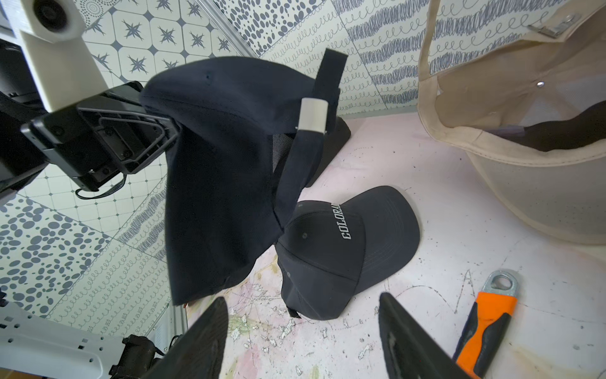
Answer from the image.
How far is the cap seen at (x=344, y=246) from the end effector fingertips? -> Approx. 22.8 cm
how should the end effector move to reach the strap seen at (x=327, y=90), relative to itself -> 1.6 cm right / 7.8 cm up / 8.3 cm forward
What distance along the pointing axis separates the jaws from the orange-handled wrench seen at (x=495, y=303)? -> Approx. 8.0 cm
So is the orange-handled wrench left of the fingers, or right of them? -> Right
